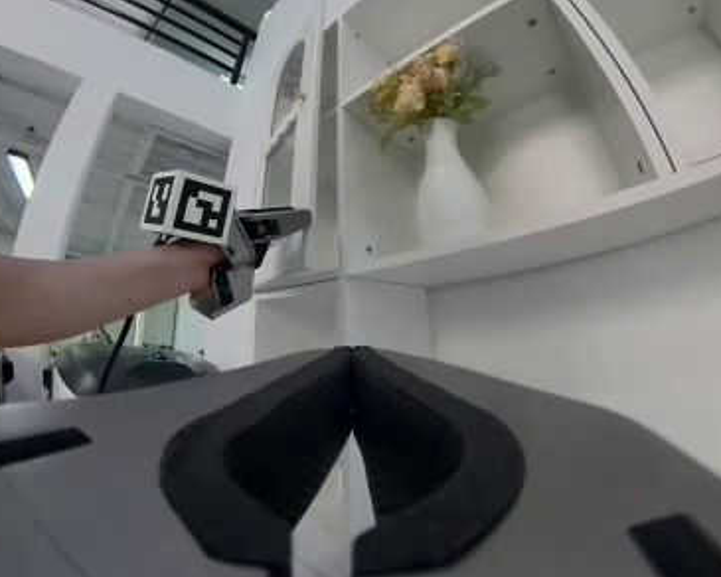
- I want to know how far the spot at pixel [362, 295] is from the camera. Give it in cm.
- 46cm
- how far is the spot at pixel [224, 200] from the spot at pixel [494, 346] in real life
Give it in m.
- 0.48m
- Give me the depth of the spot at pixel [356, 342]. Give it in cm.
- 44cm
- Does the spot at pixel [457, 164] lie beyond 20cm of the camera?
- yes
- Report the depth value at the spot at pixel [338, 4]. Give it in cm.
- 99cm
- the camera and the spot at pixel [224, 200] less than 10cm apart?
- no
